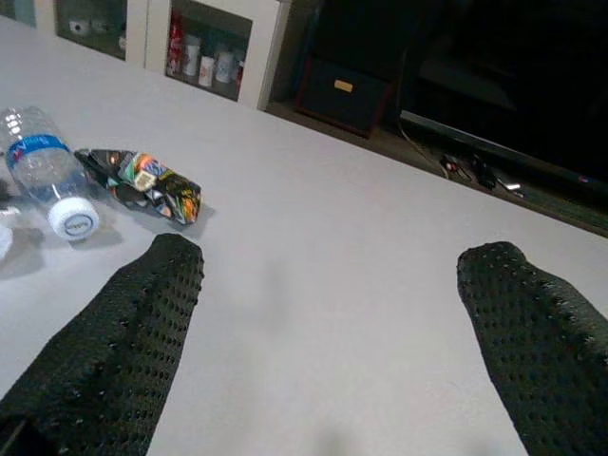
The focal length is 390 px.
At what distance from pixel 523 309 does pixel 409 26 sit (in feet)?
3.290

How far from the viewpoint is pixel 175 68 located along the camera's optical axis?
1.135m

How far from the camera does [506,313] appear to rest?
0.082 meters

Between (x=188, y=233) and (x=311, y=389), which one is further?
(x=188, y=233)

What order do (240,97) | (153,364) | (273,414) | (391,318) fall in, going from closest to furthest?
(153,364) → (273,414) → (391,318) → (240,97)

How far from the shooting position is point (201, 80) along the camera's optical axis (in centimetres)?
113.1

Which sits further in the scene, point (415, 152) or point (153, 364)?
point (415, 152)

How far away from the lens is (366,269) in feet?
1.189

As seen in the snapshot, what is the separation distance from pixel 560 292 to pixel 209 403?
193 millimetres

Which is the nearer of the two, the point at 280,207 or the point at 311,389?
the point at 311,389

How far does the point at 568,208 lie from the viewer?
1.056m

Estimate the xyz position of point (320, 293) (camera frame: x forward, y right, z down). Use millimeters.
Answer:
(316, 15, 57)

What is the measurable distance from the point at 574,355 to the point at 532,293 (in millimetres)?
14

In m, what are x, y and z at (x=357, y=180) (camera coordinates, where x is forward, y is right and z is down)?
(0.538, 0.077, -0.059)

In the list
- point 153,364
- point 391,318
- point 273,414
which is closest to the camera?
point 153,364

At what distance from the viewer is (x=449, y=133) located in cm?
114.4

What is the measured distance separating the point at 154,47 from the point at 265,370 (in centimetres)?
109.8

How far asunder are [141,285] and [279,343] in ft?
0.673

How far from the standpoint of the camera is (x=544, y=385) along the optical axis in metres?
0.070

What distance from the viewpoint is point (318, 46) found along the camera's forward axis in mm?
1008

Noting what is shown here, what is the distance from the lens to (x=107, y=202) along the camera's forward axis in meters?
0.337

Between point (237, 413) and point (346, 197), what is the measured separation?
31.7cm

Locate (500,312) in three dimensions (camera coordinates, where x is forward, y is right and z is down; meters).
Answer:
(0.084, 0.044, 0.020)
